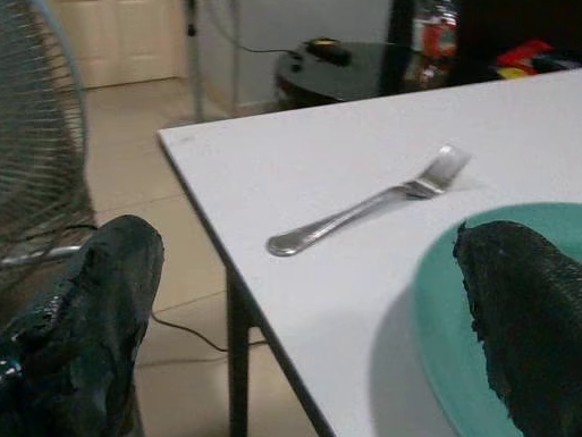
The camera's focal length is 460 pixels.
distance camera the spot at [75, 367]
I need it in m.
Somewhere near 0.064 meters.

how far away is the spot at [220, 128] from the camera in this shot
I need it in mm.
It's 458 millimeters away.

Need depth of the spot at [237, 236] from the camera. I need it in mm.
The spot at [237, 236] sits about 320 millimeters away.

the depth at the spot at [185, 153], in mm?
418 millimeters from the camera.

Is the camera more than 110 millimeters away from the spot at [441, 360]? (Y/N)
Y

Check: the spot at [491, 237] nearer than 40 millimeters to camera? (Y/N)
N

